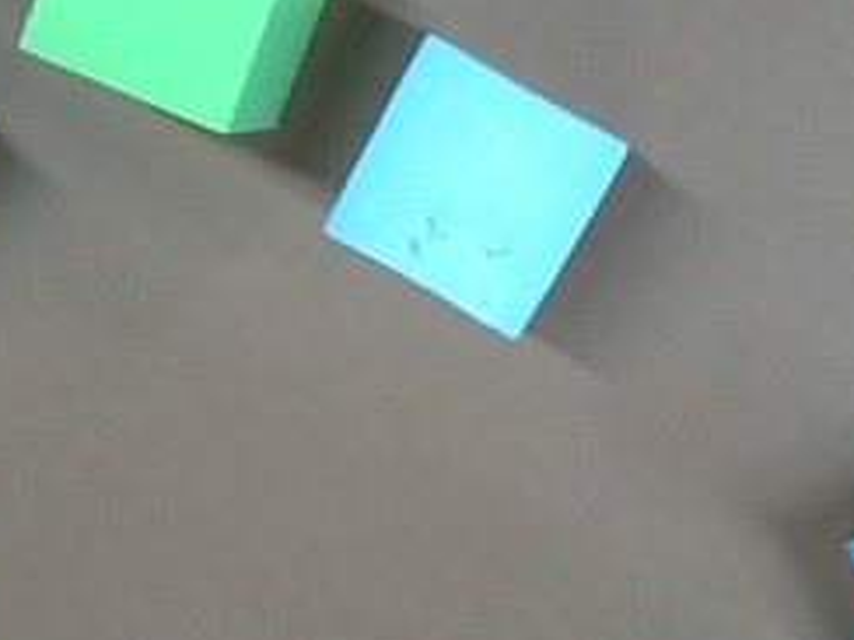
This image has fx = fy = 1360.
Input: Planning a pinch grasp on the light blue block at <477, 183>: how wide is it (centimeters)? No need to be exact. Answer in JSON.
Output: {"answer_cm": 6}
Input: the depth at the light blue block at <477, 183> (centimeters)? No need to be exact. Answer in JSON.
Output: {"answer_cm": 36}
